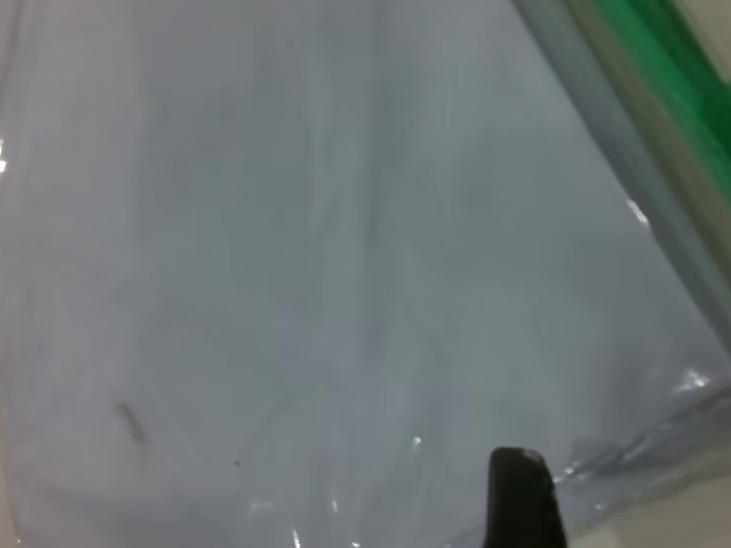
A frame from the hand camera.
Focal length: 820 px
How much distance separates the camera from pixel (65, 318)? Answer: ~27.4 cm
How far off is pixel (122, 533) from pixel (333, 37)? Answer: ~15.5 cm
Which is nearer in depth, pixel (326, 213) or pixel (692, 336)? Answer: Pixel (692, 336)
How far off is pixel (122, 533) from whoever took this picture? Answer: ~24.5 cm
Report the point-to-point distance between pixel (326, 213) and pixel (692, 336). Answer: ~9.5 cm
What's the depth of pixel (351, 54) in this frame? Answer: ~21.3 cm
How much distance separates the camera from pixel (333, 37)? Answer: ~21.7 cm
